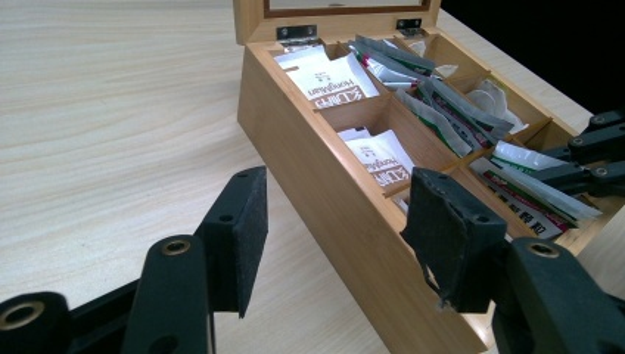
Prompt: Checking: how far is the spot at (239, 22) from my camera right now?
Response: 22.6 cm.

Prompt: Estimate depth: the spot at (227, 160).
Response: 25.4 cm.

Prompt: distance camera the spot at (441, 106)
Response: 24.3 cm.

